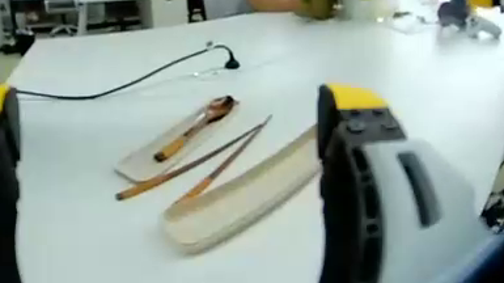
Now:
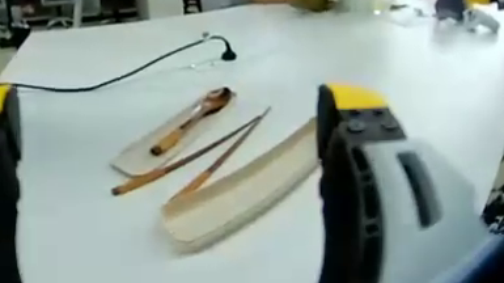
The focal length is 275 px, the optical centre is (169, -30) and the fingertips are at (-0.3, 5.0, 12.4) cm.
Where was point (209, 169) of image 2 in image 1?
[211, 175]
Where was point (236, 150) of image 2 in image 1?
[237, 156]
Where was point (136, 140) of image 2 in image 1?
[140, 147]
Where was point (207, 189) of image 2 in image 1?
[209, 194]
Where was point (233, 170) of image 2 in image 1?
[235, 176]
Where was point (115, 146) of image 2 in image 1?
[119, 152]
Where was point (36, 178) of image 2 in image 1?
[38, 183]
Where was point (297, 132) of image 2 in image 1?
[298, 140]
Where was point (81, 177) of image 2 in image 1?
[84, 182]
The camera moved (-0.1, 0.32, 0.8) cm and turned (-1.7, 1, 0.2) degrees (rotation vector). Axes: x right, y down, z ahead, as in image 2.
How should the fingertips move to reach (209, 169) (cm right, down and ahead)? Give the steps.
In image 1: (211, 175)
Lens distortion: too large to triangulate
Estimated depth ~ 24.4 cm
Right of the camera ~ 4.4 cm
Down from the camera ~ 22.1 cm
Offset = (right, down, depth) - fingertips = (4.4, 22.1, 24.4) - (-0.3, 5.0, 12.4) = (4.7, 17.1, 12.0) cm
Would the fingertips close on that exact spot? no
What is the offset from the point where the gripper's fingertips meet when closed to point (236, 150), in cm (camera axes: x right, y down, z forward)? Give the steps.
In image 1: (237, 156)
Lens distortion: too large to triangulate
Estimated depth ~ 27.5 cm
Right of the camera ~ 8.1 cm
Down from the camera ~ 21.8 cm
Offset = (right, down, depth) - fingertips = (8.1, 21.8, 27.5) - (-0.3, 5.0, 12.4) = (8.4, 16.8, 15.1) cm
Would the fingertips close on that exact spot? no
